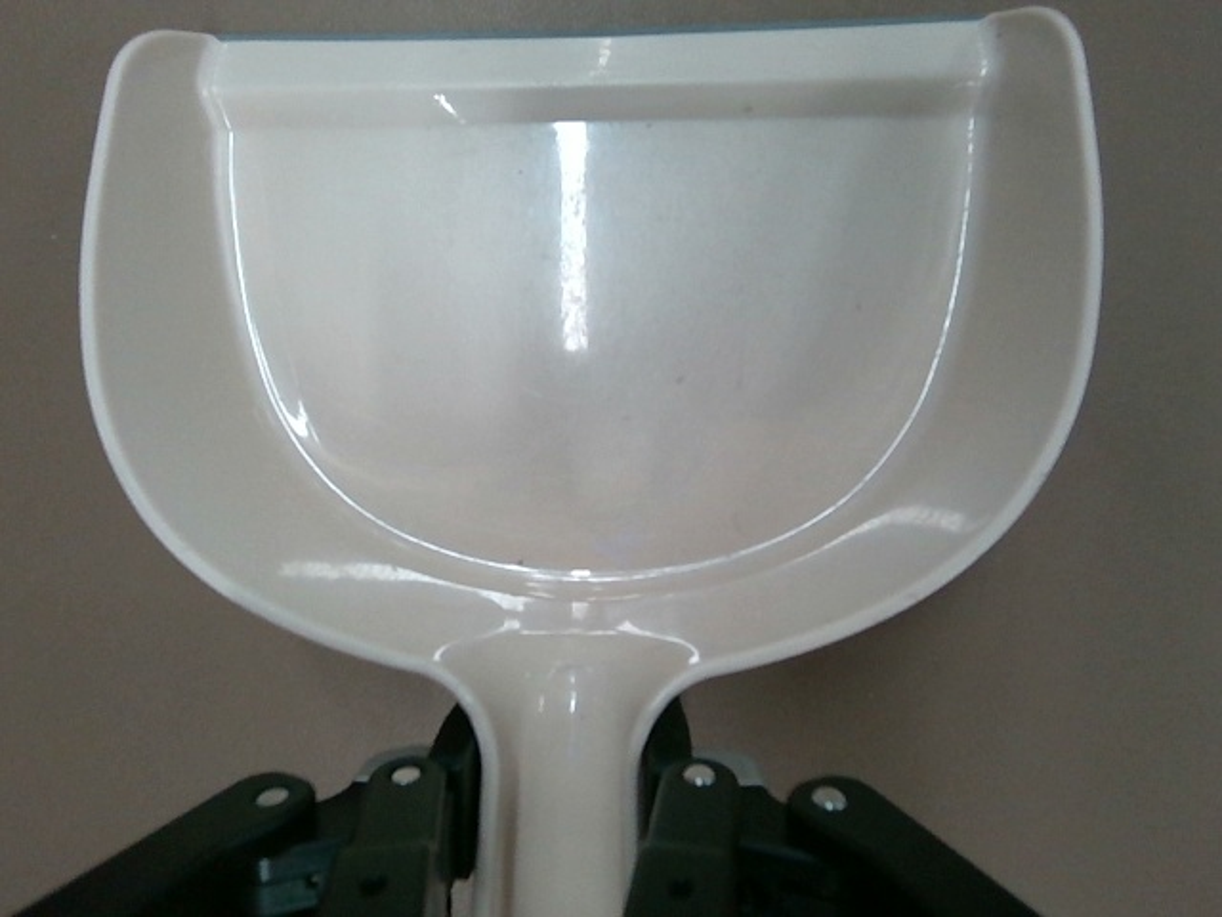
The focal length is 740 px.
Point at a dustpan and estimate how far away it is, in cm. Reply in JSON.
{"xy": [575, 377], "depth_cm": 20.0}
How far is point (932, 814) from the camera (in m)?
0.209
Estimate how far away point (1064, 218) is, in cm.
18.3
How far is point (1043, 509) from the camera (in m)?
0.208
